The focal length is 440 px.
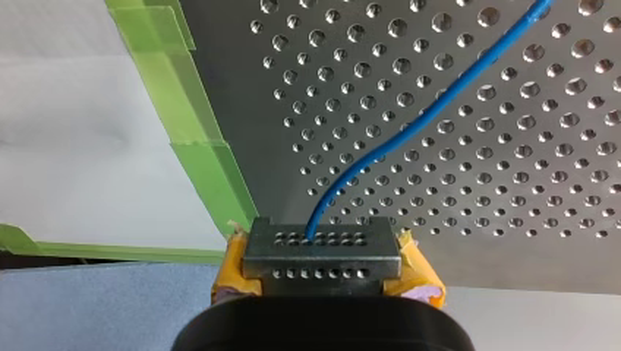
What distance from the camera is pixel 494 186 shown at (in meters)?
0.273

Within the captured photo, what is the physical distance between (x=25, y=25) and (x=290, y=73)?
0.166 metres

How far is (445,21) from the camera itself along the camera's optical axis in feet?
0.680

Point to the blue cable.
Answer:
(440, 104)

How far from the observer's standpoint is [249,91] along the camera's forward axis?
26.1 centimetres

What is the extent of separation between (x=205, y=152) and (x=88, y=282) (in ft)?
0.875

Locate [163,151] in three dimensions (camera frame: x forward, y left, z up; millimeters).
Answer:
(319, 108, 26)

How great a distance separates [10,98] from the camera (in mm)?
318

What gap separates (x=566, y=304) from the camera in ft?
1.480

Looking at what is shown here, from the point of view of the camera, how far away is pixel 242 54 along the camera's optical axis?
0.245 meters

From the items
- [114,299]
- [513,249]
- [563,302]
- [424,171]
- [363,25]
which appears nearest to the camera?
[363,25]

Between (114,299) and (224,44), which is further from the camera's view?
(114,299)

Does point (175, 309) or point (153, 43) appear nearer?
point (153, 43)

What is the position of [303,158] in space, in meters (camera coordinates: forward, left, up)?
(0.292, 0.006, 0.019)

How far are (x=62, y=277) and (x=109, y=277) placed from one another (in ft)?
0.182

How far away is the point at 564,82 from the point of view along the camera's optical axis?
0.216 meters

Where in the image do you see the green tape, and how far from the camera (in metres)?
(208, 176), 0.328 metres

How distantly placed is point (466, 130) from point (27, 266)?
1.599ft

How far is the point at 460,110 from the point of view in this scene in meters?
0.241
